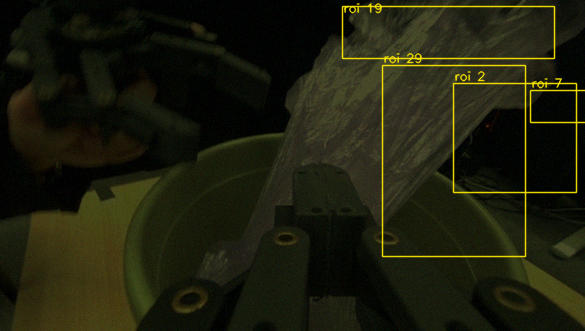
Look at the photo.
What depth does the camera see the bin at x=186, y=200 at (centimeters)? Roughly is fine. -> Around 21 centimeters.
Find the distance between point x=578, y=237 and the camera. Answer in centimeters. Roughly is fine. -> Roughly 141 centimeters.
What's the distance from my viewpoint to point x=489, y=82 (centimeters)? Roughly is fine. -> 13 centimeters, roughly.
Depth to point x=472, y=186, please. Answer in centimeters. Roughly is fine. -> That's 177 centimeters.
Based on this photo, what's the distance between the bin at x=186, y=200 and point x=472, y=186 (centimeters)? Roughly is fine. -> That's roughly 193 centimeters.
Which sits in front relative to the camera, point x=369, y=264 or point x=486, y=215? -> Point x=369, y=264, I think.
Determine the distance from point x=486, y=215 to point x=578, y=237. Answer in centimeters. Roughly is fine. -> Close to 176 centimeters.
